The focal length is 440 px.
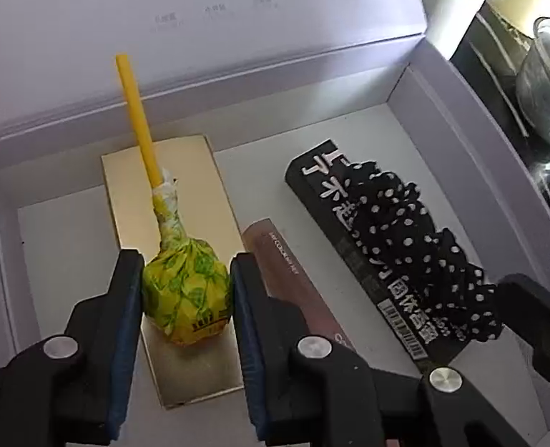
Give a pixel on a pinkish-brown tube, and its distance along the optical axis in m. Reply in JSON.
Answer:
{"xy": [278, 260], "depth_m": 0.187}

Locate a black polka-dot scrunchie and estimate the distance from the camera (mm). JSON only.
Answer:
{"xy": [421, 239], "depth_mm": 171}

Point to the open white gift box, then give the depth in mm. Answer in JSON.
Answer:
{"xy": [471, 139], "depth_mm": 201}

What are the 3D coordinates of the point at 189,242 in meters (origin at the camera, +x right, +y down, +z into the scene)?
(-0.022, 0.005, 0.114)

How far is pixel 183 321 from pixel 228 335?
0.041 m

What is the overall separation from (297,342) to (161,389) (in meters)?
0.067

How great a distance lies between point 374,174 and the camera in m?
0.179

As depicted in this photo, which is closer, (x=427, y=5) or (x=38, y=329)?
(x=38, y=329)

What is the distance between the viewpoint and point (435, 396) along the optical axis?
0.074 m

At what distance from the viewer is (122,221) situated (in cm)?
15.1

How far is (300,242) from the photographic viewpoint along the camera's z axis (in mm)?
203

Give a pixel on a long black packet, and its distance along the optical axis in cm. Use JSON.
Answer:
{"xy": [328, 189], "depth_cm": 19.6}

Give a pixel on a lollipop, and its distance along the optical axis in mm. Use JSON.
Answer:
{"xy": [185, 296], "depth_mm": 106}

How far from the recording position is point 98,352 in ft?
0.262

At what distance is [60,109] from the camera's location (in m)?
0.142

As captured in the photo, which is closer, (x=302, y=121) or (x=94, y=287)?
(x=94, y=287)

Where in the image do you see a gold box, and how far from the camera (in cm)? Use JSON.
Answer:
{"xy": [128, 196], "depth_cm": 15.5}

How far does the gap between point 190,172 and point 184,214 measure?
0.018m

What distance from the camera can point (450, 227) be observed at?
224 mm

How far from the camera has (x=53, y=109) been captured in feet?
0.464

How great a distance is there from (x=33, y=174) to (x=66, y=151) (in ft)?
0.066

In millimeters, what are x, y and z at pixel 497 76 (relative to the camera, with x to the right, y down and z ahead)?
(175, -101, 291)
